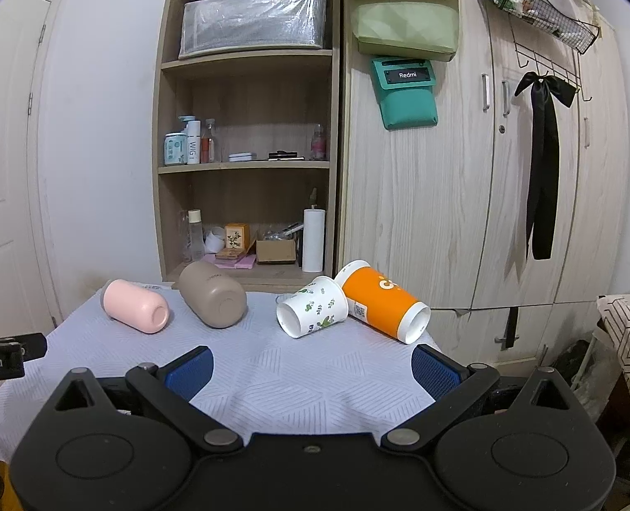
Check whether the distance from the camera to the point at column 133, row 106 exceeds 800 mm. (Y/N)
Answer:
Y
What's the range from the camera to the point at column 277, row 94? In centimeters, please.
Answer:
94.3
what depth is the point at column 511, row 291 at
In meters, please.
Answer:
0.798
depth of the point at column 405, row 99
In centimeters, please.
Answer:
61.6
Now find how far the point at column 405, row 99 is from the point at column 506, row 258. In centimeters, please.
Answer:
52.0
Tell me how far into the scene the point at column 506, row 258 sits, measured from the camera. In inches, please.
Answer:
30.1
